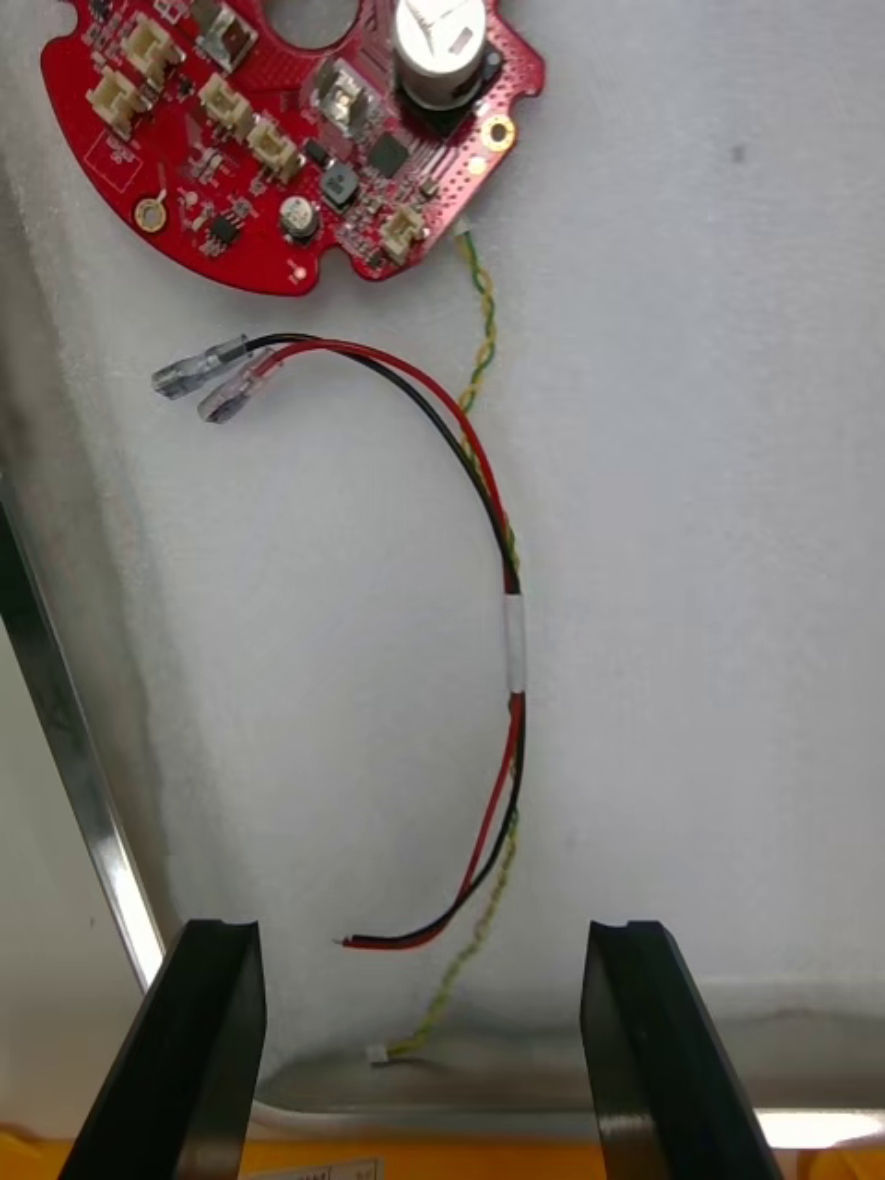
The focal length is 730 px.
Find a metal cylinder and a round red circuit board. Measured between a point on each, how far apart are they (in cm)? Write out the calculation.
Metal cylinder: at (437, 56), depth ≈ 11.9 cm
Round red circuit board: at (203, 133), depth ≈ 13.7 cm
Difference across the image ≈ 4.4 cm
Depth difference = 13.7 - 11.9 = 1.8 cm
Straight-line distance = sqrt(difference across the image^2 + depth difference^2) = sqrt(4.4^2 + 1.8^2) = 4.8 cm
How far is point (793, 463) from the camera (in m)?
0.153
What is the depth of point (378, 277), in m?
0.143
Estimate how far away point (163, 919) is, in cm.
18.9
